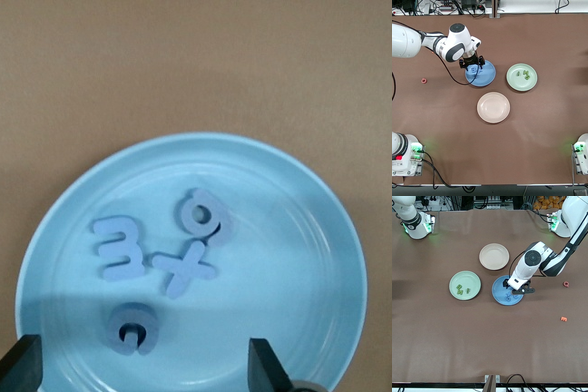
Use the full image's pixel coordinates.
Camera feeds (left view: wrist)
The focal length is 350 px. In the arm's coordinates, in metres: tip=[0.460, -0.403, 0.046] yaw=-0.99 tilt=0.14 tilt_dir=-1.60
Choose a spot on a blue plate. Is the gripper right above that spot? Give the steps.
Blue plate: pixel (328, 271)
Where the gripper would land: (142, 314)
Gap right in the picture ≈ 0.112 m
Gap up in the picture ≈ 0.022 m
Picture right, in the arm's axes = (cos(yaw), sin(yaw)) = (cos(-0.99), sin(-0.99)) = (0.549, -0.836)
Picture up, in the arm's axes = (-sin(yaw), cos(yaw)) = (0.836, 0.549)
Move = gap right × picture right + gap up × picture up = 0.112 × (0.549, -0.836) + 0.022 × (0.836, 0.549) = (0.080, -0.082) m
Target = tip + move = (0.460, -0.403) + (0.080, -0.082) = (0.540, -0.485) m
Length of the move = √(0.080² + (-0.082)²) = 0.115 m
Lined up (within 0.02 m)? 0.115 ≥ 0.02, so no
